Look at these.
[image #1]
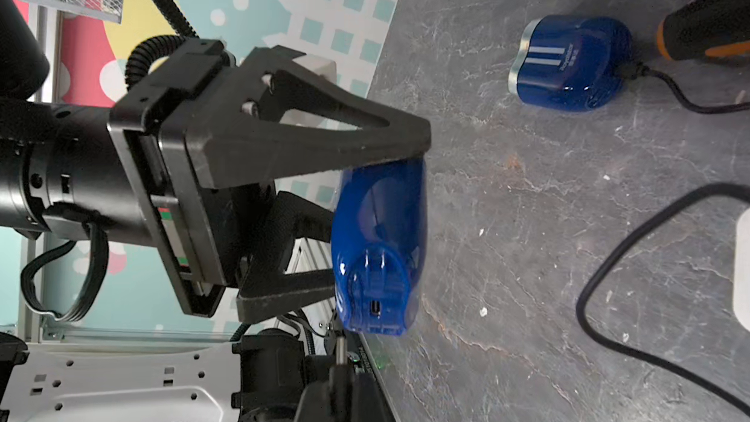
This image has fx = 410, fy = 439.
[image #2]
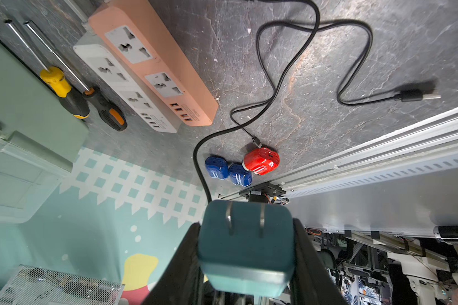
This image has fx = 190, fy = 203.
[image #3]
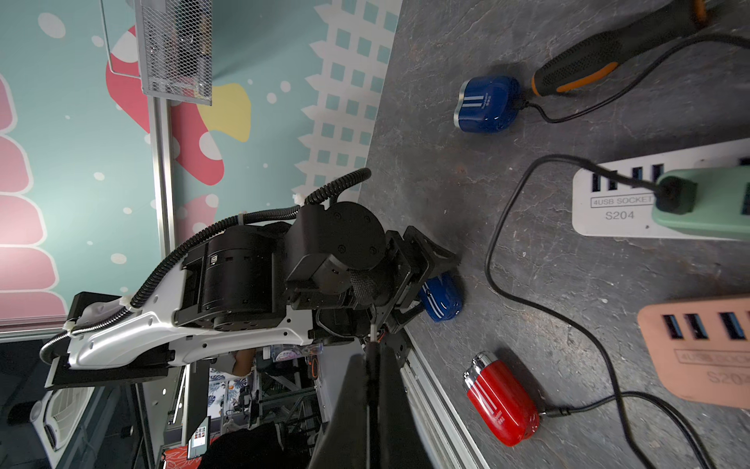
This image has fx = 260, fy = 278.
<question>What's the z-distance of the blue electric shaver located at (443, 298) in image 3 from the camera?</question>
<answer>32.6 centimetres from the camera.</answer>
